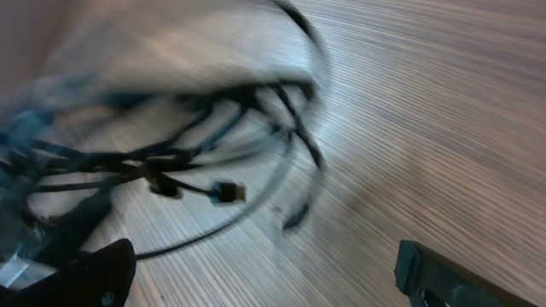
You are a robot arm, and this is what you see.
Q: How far does the small plug at 230,192 sit from the gripper fingertips?
Options: 6.9 centimeters | 11.1 centimeters | 17.8 centimeters | 4.3 centimeters
A: 17.8 centimeters
